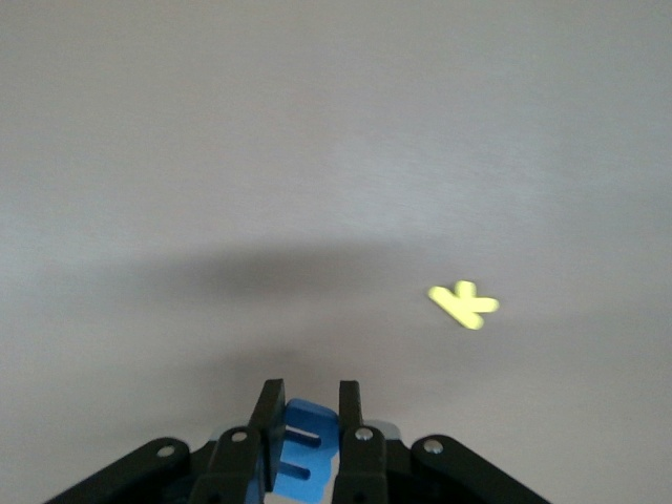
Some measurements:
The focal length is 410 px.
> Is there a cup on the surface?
No, there's no cup
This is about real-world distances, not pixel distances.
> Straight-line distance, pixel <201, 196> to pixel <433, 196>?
5.4 inches
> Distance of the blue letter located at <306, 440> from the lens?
6.0 inches
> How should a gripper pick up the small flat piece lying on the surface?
Gently pinch it by its edges
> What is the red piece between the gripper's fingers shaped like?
The piece between the fingers is blue, not red, and it looks like a letter or digit with slots in it.
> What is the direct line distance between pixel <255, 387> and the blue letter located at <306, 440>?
4.0 inches
